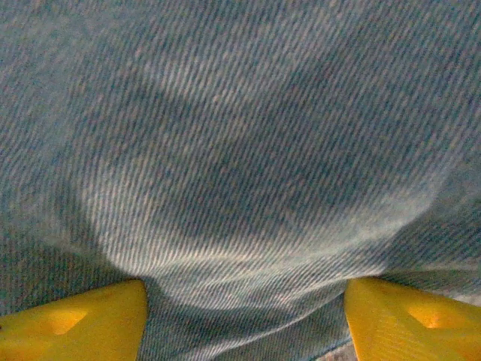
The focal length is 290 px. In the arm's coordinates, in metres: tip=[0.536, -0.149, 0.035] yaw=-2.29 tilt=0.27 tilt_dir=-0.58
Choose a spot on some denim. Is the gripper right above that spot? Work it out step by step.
Denim: at (248, 156)
Spot straight below the gripper: (244, 292)
Offset right in the picture ≈ 0.002 m
Offset up in the picture ≈ 0.045 m
Picture right, in the arm's axes = (cos(yaw), sin(yaw)) = (cos(-2.29), sin(-2.29)) = (-0.659, -0.752)
Picture up, in the arm's axes = (-sin(yaw), cos(yaw)) = (0.752, -0.659)
Move = offset right · picture right + offset up · picture up = 0.002 · (-0.659, -0.752) + 0.045 · (0.752, -0.659) = (0.033, -0.031) m
Target = tip + move = (0.536, -0.149) + (0.033, -0.031) = (0.569, -0.180) m
Length of the move = √(0.033² + (-0.031)²) = 0.045 m
Lined up (within 0.02 m)? 0.045 ≥ 0.02, so no
